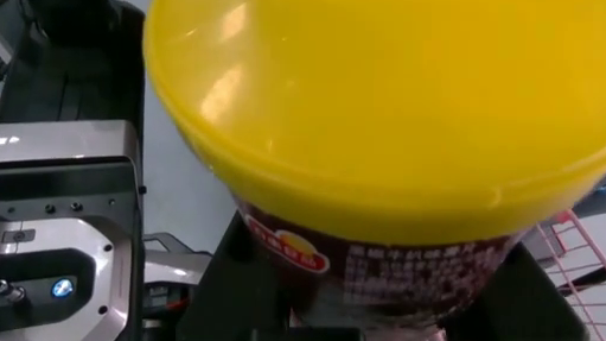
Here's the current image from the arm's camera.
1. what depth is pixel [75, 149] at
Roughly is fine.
about 42 cm
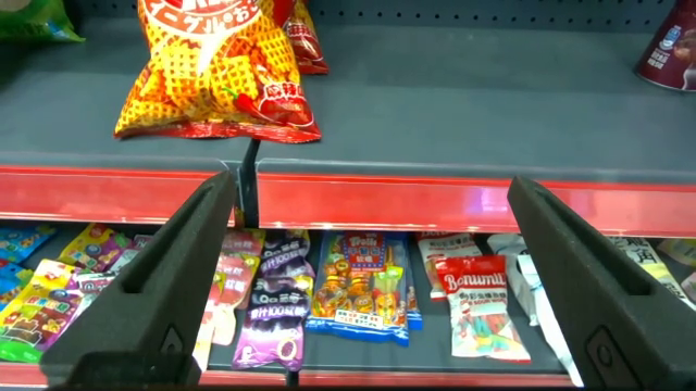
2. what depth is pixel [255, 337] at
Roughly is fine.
about 47 cm
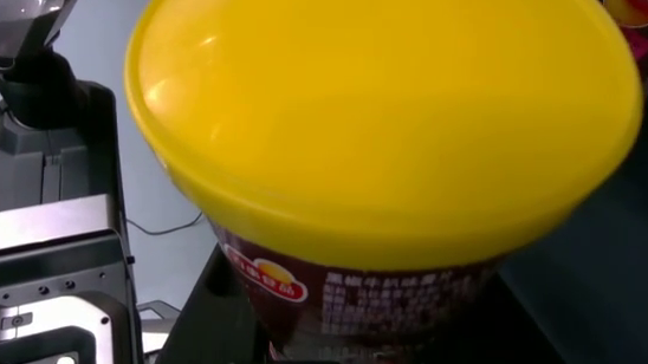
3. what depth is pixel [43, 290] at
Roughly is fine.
about 40 cm
